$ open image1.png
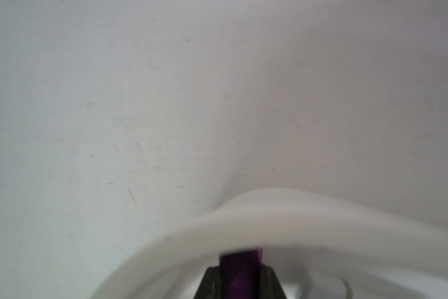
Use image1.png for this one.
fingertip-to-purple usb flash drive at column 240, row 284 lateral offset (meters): 0.003 right
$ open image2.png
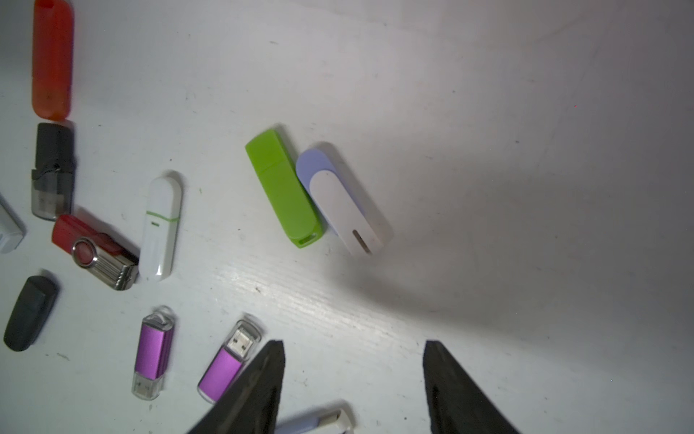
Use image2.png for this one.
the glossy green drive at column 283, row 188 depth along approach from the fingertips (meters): 0.052
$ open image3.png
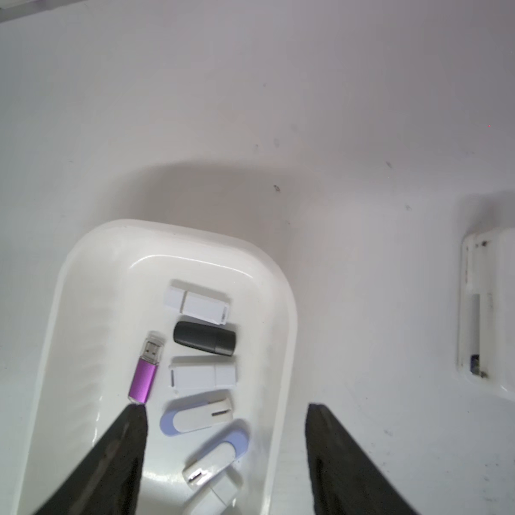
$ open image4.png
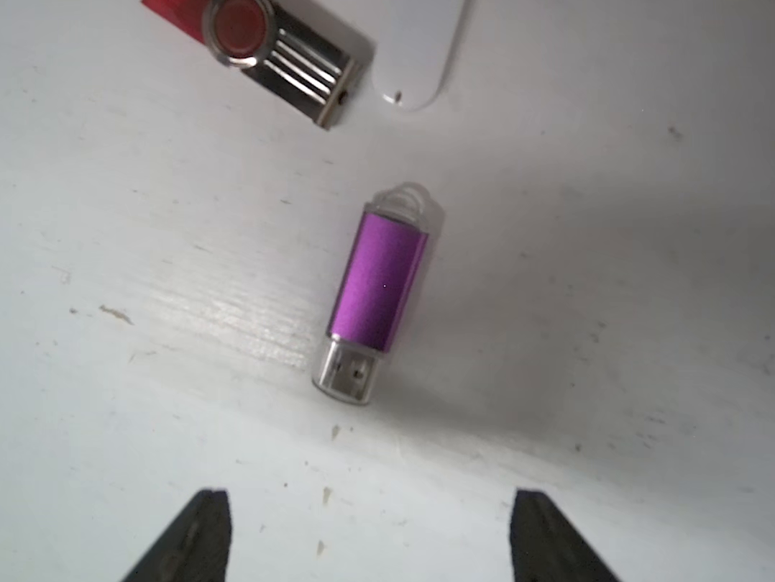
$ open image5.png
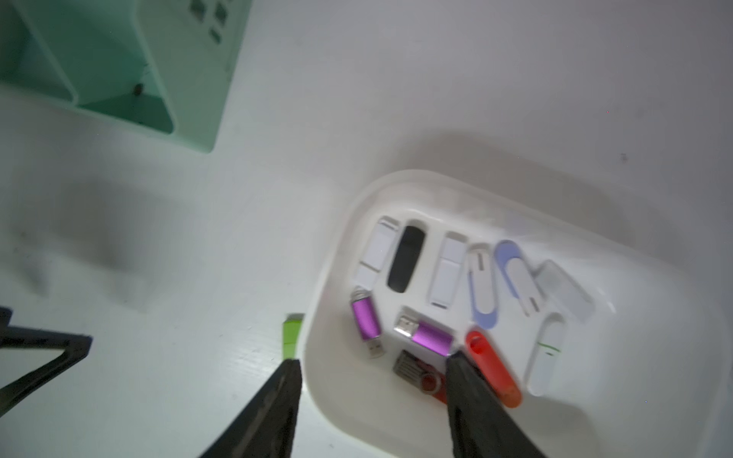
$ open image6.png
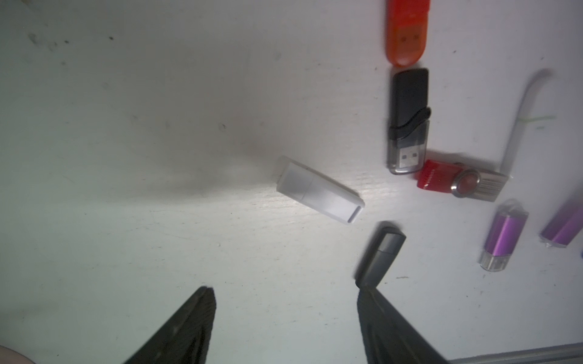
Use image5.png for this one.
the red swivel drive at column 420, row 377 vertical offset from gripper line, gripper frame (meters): 0.107 down
